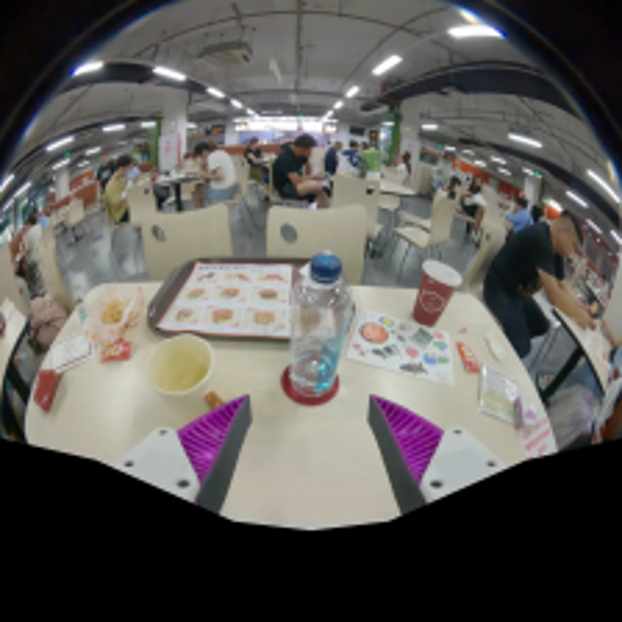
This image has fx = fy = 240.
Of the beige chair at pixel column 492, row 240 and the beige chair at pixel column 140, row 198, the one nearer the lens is the beige chair at pixel column 492, row 240.
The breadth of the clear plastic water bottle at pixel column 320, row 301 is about 5.6 cm.
